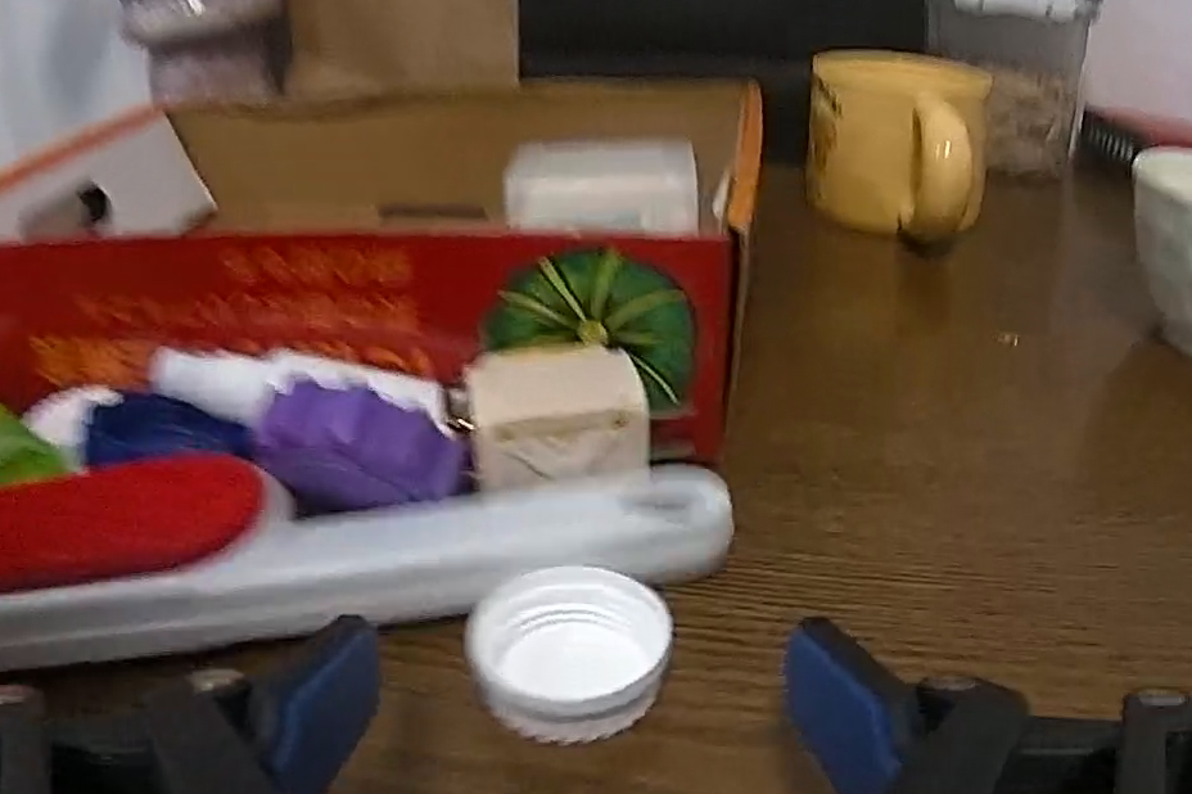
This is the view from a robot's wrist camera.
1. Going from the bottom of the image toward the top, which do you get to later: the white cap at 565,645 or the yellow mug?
The yellow mug
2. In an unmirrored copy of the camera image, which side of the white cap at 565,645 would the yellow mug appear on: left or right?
Right
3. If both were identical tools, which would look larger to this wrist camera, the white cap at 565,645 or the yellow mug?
The white cap
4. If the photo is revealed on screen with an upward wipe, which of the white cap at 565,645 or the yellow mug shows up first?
The white cap
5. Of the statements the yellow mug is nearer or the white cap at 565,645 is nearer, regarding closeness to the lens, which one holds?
The white cap is nearer
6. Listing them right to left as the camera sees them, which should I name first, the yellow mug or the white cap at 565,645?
The yellow mug
